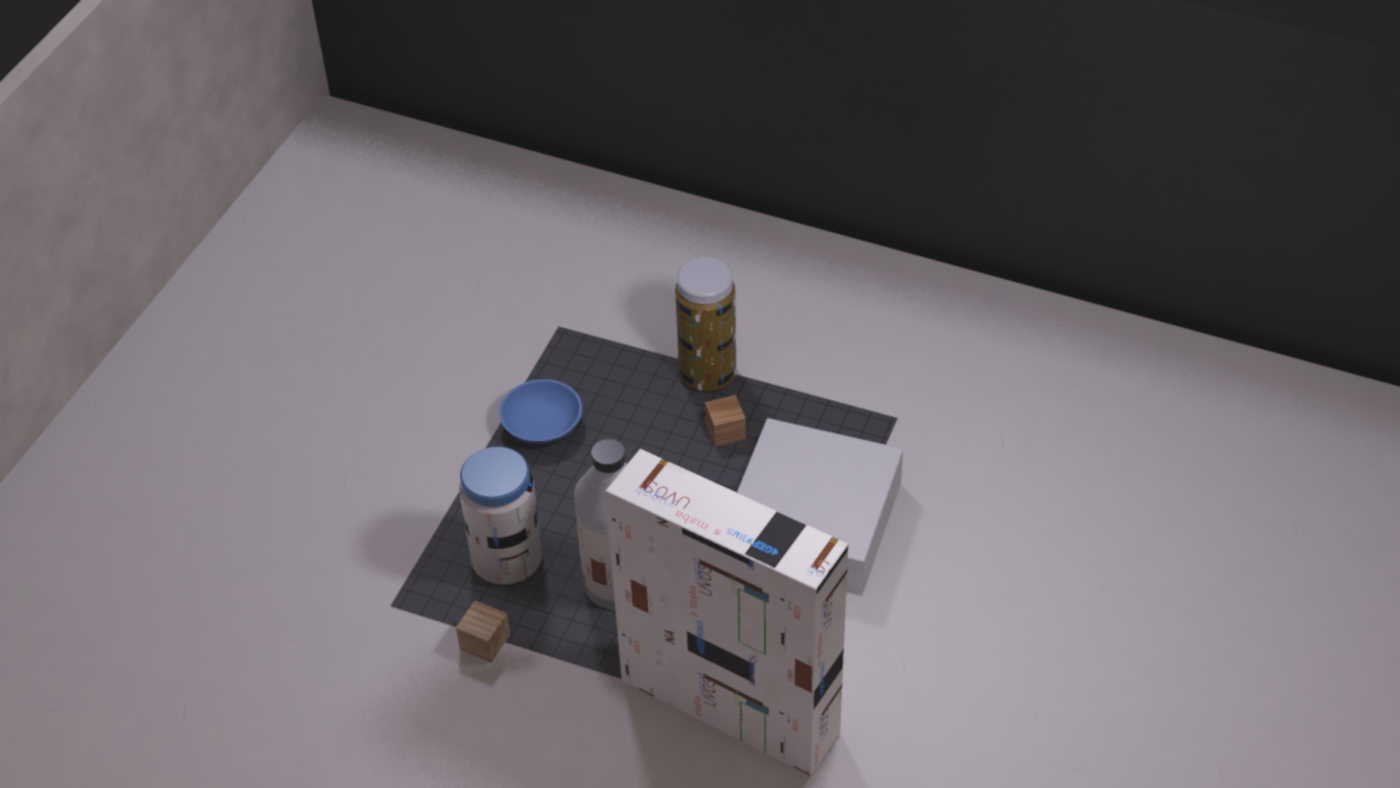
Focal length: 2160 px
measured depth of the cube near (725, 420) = 2.21 m.
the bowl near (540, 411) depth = 2.26 m.
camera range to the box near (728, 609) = 1.85 m.
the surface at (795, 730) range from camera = 1.92 m.
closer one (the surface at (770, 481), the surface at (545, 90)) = The surface at (770, 481).
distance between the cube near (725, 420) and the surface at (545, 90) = 0.51 m.
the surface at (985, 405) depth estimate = 2.26 m.
